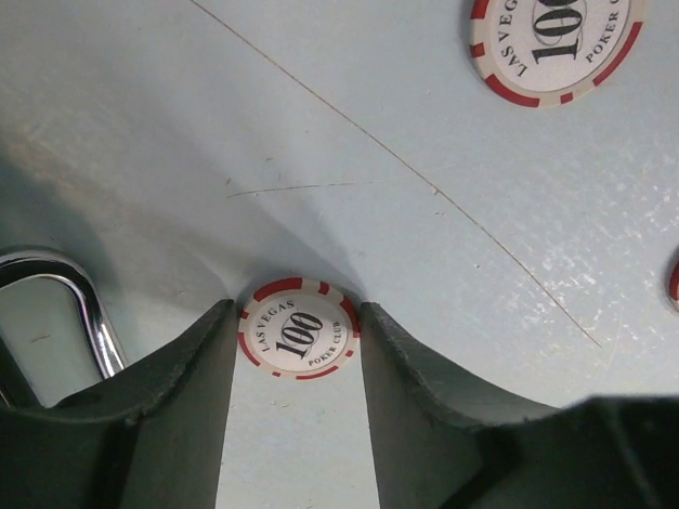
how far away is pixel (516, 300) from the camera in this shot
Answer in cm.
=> Somewhere near 15.4 centimetres.
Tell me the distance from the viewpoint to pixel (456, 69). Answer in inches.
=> About 4.7 inches.
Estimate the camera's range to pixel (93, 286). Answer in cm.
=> Somewhere near 13.7 centimetres.
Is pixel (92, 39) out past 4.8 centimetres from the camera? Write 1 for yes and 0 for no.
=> 1
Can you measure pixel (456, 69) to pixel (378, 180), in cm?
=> About 3.4 centimetres apart.
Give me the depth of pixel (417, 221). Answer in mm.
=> Depth: 138 millimetres.
